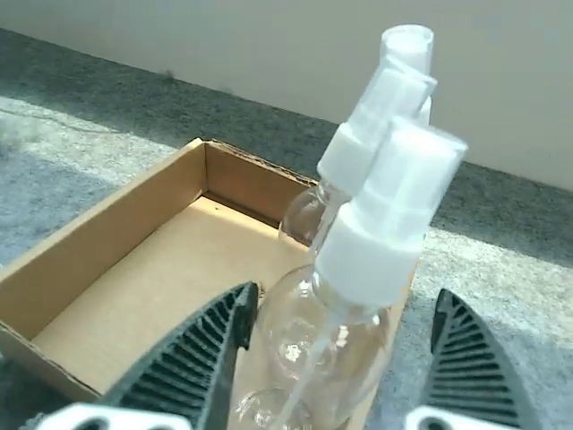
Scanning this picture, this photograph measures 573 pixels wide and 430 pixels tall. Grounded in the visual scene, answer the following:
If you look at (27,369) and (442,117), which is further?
(442,117)

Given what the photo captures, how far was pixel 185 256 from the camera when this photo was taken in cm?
23.7

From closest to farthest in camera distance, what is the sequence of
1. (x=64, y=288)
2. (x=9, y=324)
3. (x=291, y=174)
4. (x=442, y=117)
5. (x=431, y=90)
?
(x=431, y=90) < (x=9, y=324) < (x=64, y=288) < (x=291, y=174) < (x=442, y=117)

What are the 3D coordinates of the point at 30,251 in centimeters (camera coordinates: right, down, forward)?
(-11.4, 1.6, 17.4)

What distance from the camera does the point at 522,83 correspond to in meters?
0.324

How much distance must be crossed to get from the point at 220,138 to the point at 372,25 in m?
0.155

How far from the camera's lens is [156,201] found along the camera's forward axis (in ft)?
0.774

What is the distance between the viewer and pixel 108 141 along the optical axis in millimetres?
313

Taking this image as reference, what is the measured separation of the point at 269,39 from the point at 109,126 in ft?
0.513

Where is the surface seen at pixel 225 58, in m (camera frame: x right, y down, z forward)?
(-0.068, -0.148, 0.384)

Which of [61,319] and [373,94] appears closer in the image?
[373,94]

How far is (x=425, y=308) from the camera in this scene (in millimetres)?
238

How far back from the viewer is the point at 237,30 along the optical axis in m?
0.364

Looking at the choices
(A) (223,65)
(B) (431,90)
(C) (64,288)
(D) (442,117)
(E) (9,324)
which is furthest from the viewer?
(A) (223,65)

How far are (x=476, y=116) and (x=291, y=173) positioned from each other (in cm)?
19.7

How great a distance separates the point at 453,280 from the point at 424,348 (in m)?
0.059

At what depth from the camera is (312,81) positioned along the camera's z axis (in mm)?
373

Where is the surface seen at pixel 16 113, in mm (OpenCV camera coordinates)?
(-224, -81, 322)

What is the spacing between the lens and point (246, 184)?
0.864 ft

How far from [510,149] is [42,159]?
376 millimetres

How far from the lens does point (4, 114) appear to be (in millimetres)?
318

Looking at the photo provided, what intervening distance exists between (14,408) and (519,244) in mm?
315

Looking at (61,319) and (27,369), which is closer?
(27,369)
